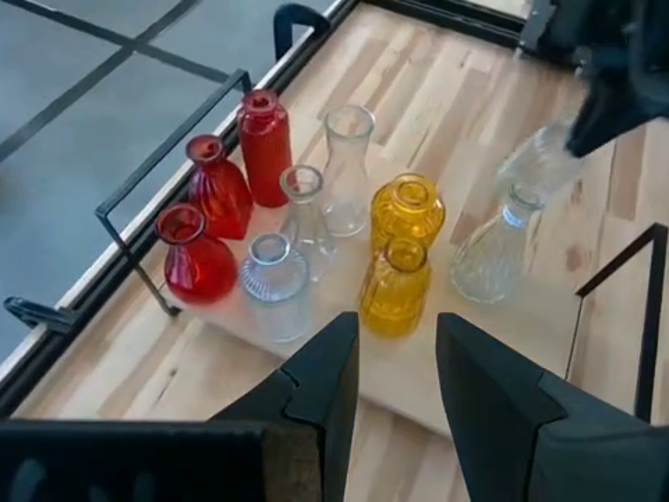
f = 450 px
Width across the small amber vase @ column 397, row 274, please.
5 cm.

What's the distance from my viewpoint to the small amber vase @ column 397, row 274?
37 cm.

